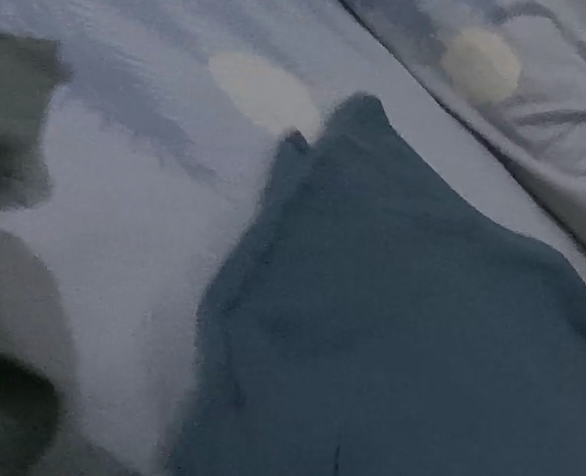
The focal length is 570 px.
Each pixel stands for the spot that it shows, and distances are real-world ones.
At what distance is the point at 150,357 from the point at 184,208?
0.069m

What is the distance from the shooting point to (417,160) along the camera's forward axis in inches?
14.81

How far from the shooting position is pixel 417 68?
0.535m

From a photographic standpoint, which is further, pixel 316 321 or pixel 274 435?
pixel 316 321

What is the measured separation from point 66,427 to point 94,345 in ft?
0.087

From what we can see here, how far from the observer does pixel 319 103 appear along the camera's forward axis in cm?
34.9

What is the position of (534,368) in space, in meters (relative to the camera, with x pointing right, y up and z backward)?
(0.142, -0.073, -0.307)

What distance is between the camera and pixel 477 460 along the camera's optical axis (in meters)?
0.221

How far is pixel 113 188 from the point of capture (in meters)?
0.193

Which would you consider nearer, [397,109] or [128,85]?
[128,85]

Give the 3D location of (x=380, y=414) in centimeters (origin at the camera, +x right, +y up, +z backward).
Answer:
(3.2, -6.5, -20.2)

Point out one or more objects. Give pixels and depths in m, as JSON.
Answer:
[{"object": "blue garment", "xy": [384, 331], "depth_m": 0.236}, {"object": "bed", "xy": [123, 84], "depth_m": 0.236}]

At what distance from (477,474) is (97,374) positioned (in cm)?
16.1

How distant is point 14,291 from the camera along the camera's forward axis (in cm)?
14.2

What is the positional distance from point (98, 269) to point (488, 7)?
49.5 centimetres

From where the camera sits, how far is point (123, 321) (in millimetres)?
161

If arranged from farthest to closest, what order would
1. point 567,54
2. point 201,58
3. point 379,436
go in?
point 567,54 → point 201,58 → point 379,436

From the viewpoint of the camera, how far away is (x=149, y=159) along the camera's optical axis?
215mm
